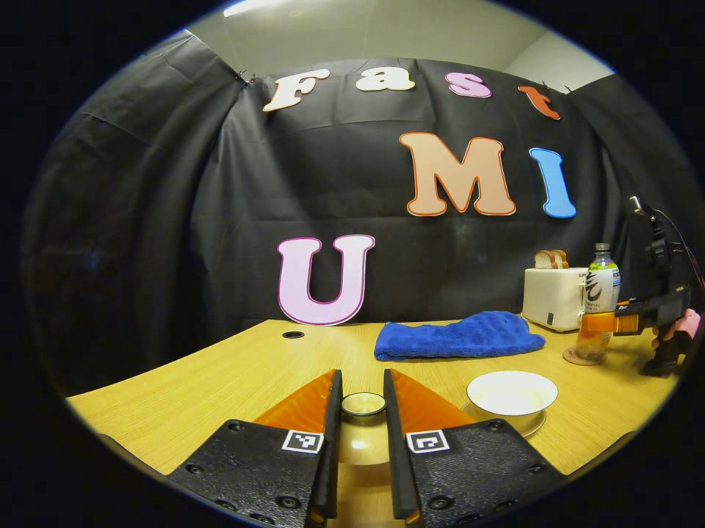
Measured from the camera, is the towel located at x=460, y=336 farther than the spot at x=512, y=300?
a. Yes
b. No
b.

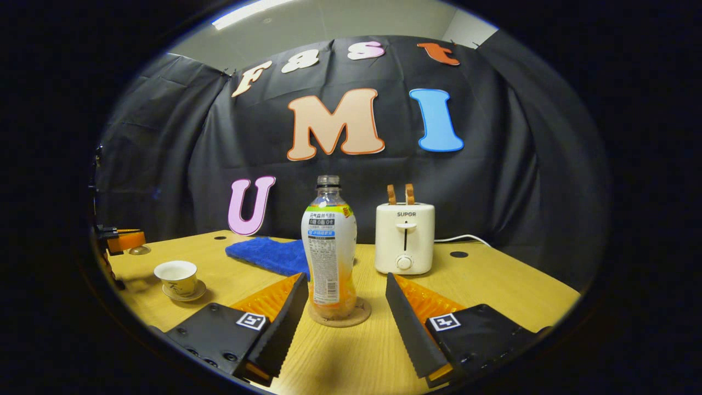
Measured from the camera, is the rumpled blue towel located at x=266, y=254 farther than the spot at x=467, y=311?
a. Yes
b. No
a.

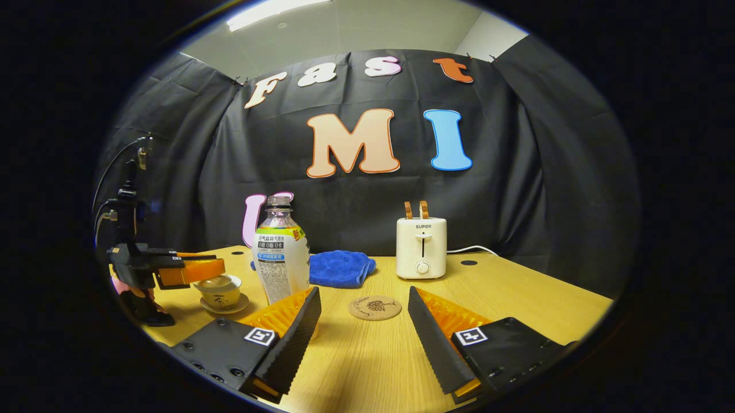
Measured from the camera, is the spot at x=249, y=129 farther than the coaster located at x=375, y=307?
a. Yes
b. No
a.

